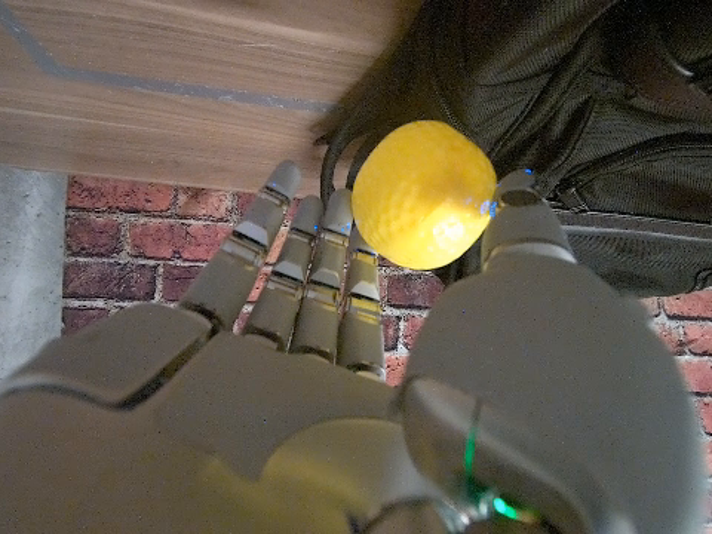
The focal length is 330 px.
1. Could you tell me how far apart the spot at [694, 261] and the ball @ [426, 195] really are in centimetres? Roughly is fine. Answer in JSON.
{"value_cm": 39}
2. How far into the scene is the spot at [86, 288], counting from the camera in centimetres? Roughly is fine. Answer in JSON.
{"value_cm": 53}
3. How far does the ball @ [426, 195] lie from the point of view of this shot in centimetres? Roughly is fine. Answer in JSON.
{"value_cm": 12}
4. Under 30 centimetres from the camera, the spot at [152, 292]? Answer in JSON.
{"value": false}
5. What is the distance between the spot at [696, 168] and the spot at [632, 160], measured point to point in centimetres? Roughly is fine. Answer in JSON.
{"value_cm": 5}
6. I'm trying to tell which is farther from the camera, the spot at [195, 45] or the spot at [694, 261]. Answer in JSON.
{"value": "spot at [694, 261]"}
7. farther from camera: the spot at [696, 168] than the spot at [22, 98]? Answer in JSON.
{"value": false}
